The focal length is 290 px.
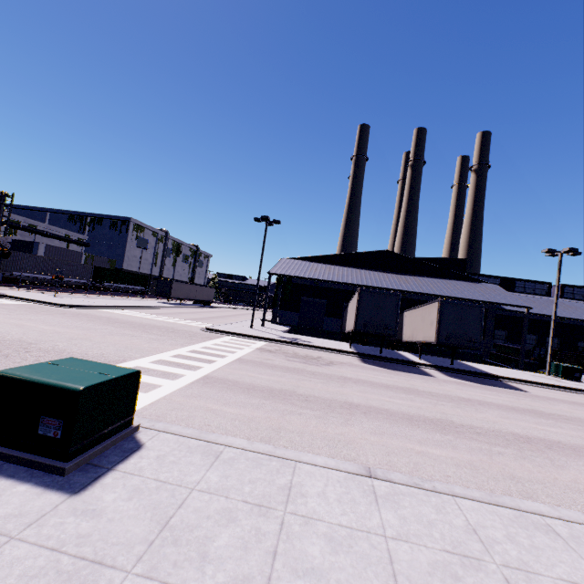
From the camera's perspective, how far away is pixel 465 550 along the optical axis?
352 cm

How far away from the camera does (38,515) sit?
3141mm

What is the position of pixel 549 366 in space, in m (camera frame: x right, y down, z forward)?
(19.92, 5.75, 22.56)

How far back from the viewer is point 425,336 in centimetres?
1981

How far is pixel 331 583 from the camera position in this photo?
2.84 meters

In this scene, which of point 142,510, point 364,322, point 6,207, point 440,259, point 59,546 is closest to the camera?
point 59,546

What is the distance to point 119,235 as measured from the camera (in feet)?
202

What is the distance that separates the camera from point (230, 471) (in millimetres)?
4422

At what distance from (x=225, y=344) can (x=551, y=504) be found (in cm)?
1471

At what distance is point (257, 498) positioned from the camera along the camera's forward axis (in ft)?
12.8

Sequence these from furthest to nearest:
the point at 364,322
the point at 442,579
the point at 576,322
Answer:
the point at 576,322, the point at 364,322, the point at 442,579

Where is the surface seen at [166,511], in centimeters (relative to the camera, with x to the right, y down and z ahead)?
(-148, 259, 345)

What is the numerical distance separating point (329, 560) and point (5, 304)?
2704cm

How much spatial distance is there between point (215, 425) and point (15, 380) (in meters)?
3.66

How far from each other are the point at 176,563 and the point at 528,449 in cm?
902

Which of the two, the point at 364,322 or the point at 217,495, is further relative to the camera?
the point at 364,322

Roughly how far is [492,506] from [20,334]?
1656cm

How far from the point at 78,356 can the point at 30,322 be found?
784 cm

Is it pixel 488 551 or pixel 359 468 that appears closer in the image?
pixel 488 551

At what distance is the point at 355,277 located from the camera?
30.0 metres

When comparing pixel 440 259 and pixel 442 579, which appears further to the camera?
pixel 440 259

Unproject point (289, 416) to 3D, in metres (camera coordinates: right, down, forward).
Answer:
(-0.06, 3.25, 7.61)

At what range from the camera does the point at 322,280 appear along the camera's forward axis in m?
28.5
